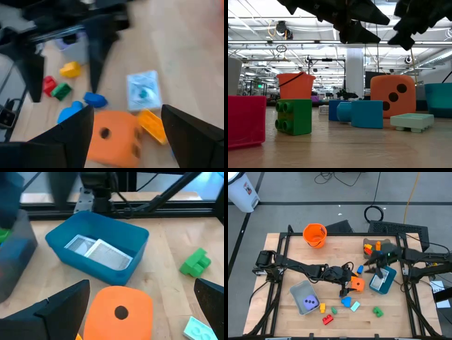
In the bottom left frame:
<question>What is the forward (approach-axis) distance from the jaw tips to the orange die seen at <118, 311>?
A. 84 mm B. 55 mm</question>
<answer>B.</answer>
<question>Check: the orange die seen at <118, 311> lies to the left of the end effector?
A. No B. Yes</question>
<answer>B.</answer>
